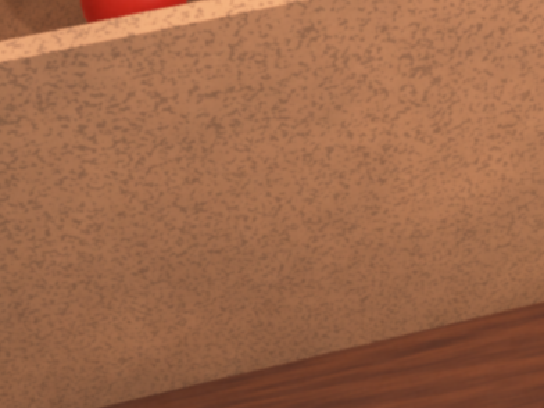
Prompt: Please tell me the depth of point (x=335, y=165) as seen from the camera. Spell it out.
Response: Thirty-one centimetres

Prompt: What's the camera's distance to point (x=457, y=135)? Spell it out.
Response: Thirty-one centimetres

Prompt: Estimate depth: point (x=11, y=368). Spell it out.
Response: Thirty-six centimetres

